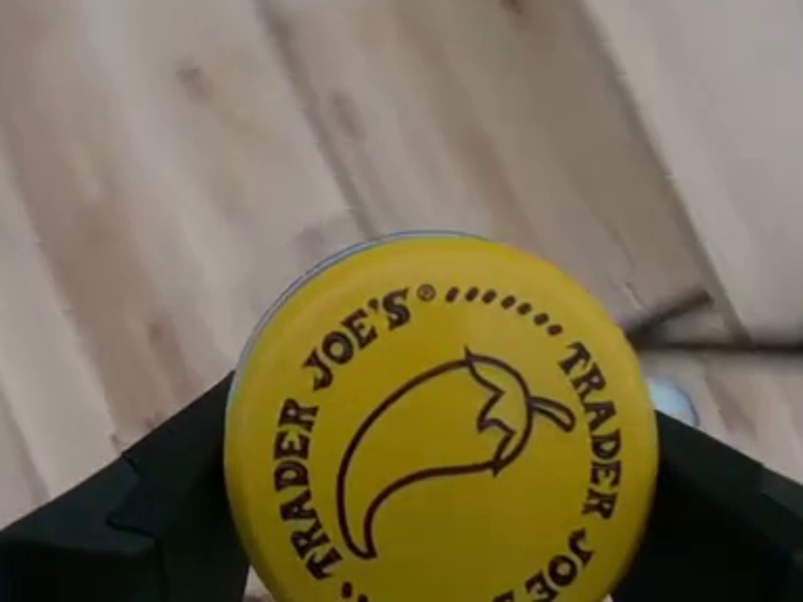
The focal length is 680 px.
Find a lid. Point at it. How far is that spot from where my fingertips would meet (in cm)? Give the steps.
Where the fingertips would meet: at (424, 406), depth ≈ 10.9 cm
Lid: at (442, 429), depth ≈ 7.2 cm
Forward = object depth − fingertip depth = 7.2 − 10.9 = -3.7 cm
Right of the fingertips ≈ -0.2 cm
Down from the fingertips ≈ -0.4 cm
Total distance = √(forward² + right² + down²) = √((-3.7)² + (-0.2)² + (-0.4)²) = 3.7 cm
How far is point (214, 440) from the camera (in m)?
0.079
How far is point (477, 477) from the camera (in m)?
0.072
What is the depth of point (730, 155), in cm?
23.7
